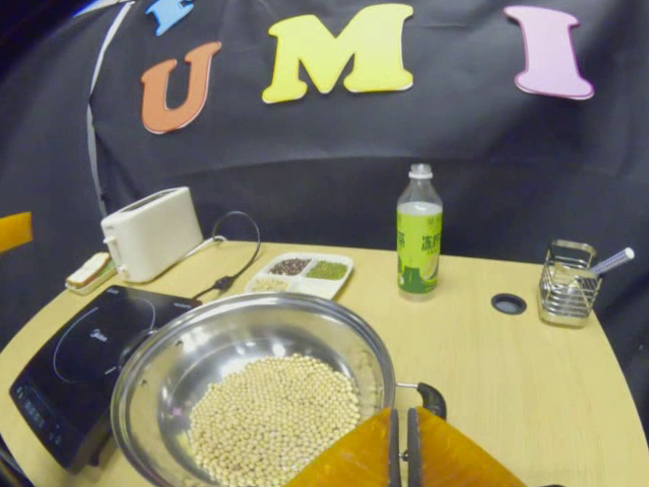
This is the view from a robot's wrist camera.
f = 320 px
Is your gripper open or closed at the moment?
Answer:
Closed, or very nearly closed.
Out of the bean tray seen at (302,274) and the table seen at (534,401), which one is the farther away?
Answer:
It's the bean tray.
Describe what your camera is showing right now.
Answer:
A light wooden table holds a metal pan of pale beans, a black cooktop, a white toaster, a divided tray of beans, a bottle with a green label and a small wire basket, with colourful letters on a black backdrop behind.
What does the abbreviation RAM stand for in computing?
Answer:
Random access memory.
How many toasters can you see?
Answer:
There is one toaster.
